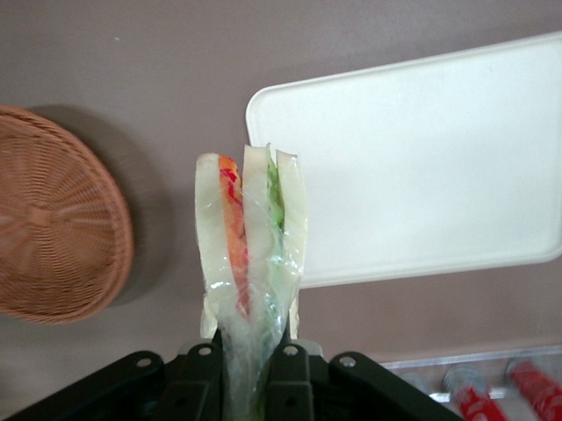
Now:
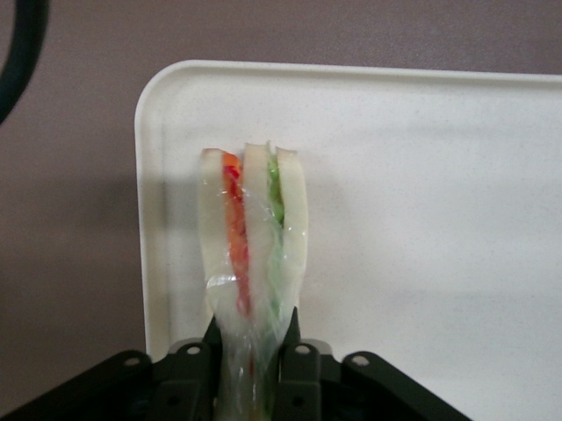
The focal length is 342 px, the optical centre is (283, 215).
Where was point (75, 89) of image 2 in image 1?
[214, 110]
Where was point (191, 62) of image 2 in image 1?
[266, 87]
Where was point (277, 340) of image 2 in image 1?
moved
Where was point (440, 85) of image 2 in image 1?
[378, 71]
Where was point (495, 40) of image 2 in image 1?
[398, 45]
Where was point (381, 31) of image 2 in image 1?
[346, 53]
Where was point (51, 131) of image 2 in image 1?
[206, 131]
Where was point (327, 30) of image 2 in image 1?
[322, 58]
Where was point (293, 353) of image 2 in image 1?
on the gripper
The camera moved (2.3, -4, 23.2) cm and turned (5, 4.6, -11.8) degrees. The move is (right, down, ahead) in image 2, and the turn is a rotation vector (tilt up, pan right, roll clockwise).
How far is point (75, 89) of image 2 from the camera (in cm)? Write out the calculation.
Same point in image 1: (214, 110)
Lens distortion: small
With the camera's turn undone = (214, 110) rotated by (-5, -4.6, 11.8) degrees = (207, 126)
Shift in x = 207 - 75 = 132 px
Pixels from centre = 207 - 283 = -76 px
Depth = (focal length * move right - pixels from centre * move ahead) / shift = (342 * 2.3 - (-76) * 23.2) / 132 = (786.6 - (-1763.2)) / 132 = 2549.8 / 132 = 19.3 cm
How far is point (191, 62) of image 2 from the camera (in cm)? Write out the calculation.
Same point in image 1: (266, 87)
Lens distortion: small
With the camera's turn undone = (266, 87) rotated by (-5, -4.6, 11.8) degrees = (262, 116)
Shift in x = 262 - 191 = 71 px
Pixels from centre = 262 - 283 = -21 px
Depth = (focal length * move right - pixels from centre * move ahead) / shift = (342 * 2.3 - (-21) * 23.2) / 71 = (786.6 - (-487.2)) / 71 = 1273.8 / 71 = 17.9 cm
